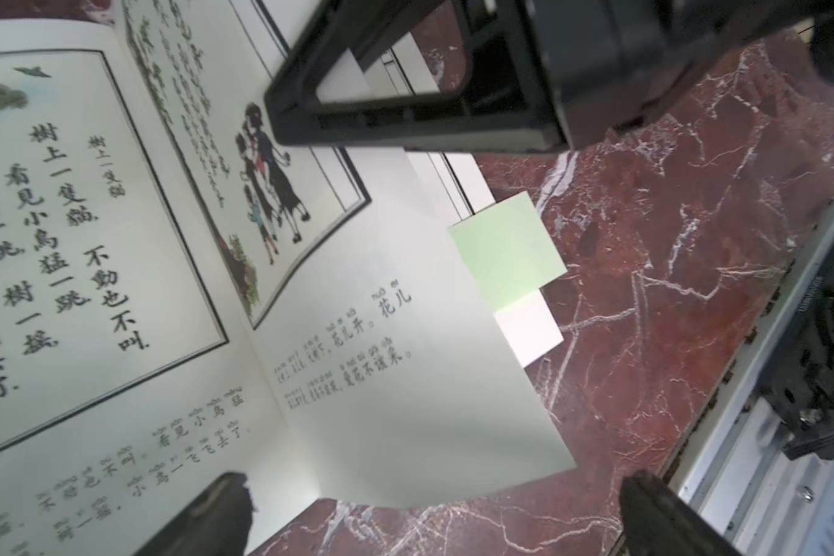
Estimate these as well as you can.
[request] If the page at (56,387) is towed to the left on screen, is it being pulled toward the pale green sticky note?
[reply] No
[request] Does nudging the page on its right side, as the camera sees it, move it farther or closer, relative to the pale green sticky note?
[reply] Farther
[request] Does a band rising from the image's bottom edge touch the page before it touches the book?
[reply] Yes
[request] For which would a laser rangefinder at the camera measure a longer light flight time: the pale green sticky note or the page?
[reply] The pale green sticky note
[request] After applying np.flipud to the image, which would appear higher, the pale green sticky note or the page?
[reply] The page
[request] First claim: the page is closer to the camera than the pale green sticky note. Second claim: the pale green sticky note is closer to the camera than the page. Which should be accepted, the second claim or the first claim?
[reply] The first claim
